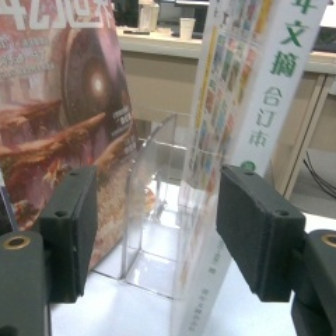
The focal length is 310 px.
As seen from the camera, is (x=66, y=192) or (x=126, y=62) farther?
(x=126, y=62)

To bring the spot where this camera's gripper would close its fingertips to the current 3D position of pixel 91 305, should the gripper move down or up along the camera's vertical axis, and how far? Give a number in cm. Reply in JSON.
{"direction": "down", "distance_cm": 11.2}

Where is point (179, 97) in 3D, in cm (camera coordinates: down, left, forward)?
(-35.8, -5.6, 156.4)

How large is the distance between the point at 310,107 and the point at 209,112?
1380 mm

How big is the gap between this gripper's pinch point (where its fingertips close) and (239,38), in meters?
0.12

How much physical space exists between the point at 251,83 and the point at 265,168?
40 mm

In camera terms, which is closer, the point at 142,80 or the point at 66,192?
the point at 66,192

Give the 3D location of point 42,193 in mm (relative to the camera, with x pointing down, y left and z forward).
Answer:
(19, 93, 218)

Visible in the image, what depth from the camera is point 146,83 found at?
5.136 ft

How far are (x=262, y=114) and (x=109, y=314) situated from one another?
0.20 m

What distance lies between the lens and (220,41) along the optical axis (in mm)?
247

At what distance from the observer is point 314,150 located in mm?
1583

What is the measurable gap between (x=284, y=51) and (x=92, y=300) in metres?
0.24

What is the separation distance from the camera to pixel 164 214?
0.37 m

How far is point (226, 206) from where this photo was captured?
99 millimetres

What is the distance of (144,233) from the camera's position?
342 millimetres

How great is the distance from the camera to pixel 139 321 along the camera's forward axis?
24.9cm

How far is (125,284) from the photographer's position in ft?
0.92

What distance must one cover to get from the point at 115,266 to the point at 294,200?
1.62 meters

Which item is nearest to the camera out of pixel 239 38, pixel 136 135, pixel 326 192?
pixel 239 38

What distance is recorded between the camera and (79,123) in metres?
0.25

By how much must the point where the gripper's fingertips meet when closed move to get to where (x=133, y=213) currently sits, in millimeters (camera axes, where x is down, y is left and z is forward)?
(32, 25, 146)

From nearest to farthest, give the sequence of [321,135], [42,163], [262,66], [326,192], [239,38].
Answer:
[262,66]
[239,38]
[42,163]
[321,135]
[326,192]

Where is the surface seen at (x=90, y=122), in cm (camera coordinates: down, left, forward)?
(-4.0, 6.9, 26.5)

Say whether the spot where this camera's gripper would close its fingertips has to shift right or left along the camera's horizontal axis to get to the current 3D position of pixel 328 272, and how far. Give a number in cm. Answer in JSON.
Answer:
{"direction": "right", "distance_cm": 3.5}

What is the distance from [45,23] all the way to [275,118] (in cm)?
16.9

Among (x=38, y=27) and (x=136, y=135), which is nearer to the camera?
(x=38, y=27)
